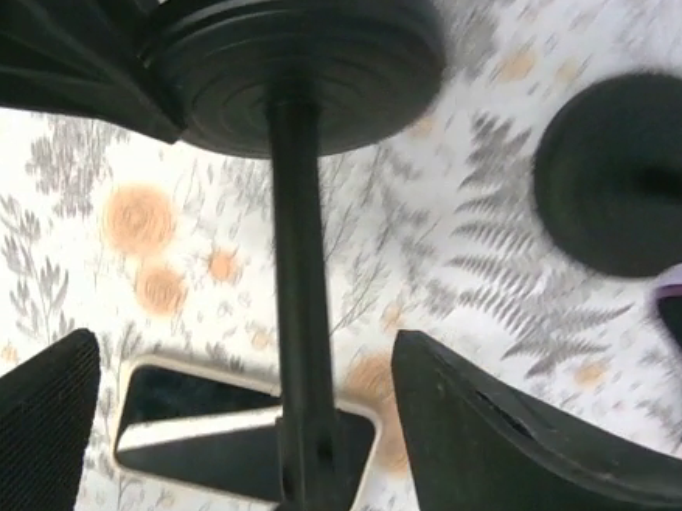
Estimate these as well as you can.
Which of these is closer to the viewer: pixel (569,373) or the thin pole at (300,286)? thin pole at (300,286)
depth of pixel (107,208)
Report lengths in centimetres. 35.8
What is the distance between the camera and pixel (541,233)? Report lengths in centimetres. 39.1
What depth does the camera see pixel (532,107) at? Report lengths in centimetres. 37.6
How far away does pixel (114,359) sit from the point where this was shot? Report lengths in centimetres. 37.6
